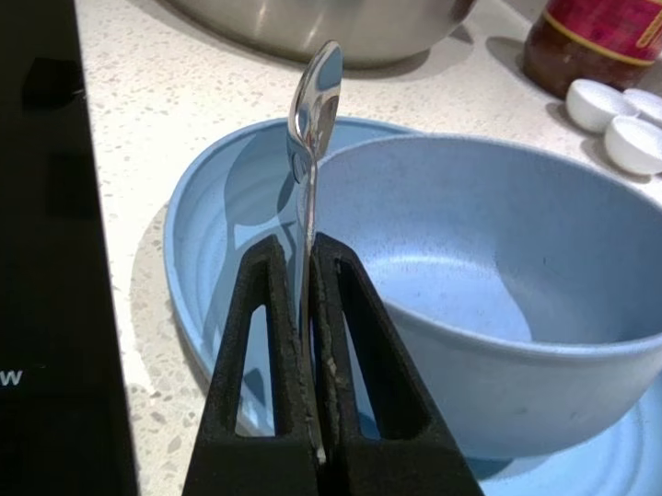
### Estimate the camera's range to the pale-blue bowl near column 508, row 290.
24 cm

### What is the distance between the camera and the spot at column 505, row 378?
14 cm

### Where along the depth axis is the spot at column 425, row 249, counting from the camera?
25 cm

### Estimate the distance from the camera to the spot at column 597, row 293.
22 cm

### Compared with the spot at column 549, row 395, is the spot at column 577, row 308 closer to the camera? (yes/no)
No

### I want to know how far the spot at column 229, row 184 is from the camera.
23 cm

